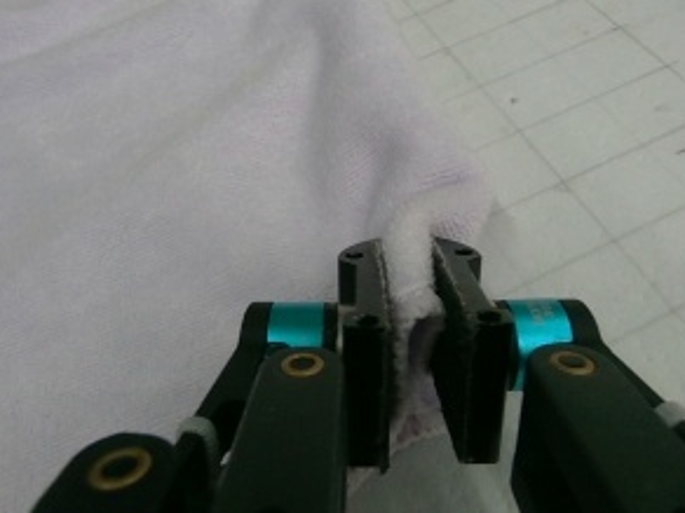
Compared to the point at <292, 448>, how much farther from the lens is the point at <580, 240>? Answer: 6.1 centimeters.
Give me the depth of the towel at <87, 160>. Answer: 15.1 centimeters or so.
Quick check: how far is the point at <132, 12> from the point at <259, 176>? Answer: approx 10.5 centimeters
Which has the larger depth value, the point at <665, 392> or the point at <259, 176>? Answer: The point at <259, 176>, it's more distant.
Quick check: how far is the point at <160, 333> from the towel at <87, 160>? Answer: That's roughly 6.8 centimeters.
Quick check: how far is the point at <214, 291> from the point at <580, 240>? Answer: It's about 8.3 centimeters.
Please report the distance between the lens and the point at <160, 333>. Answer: The camera is 11.5 centimeters from the point at <160, 333>.
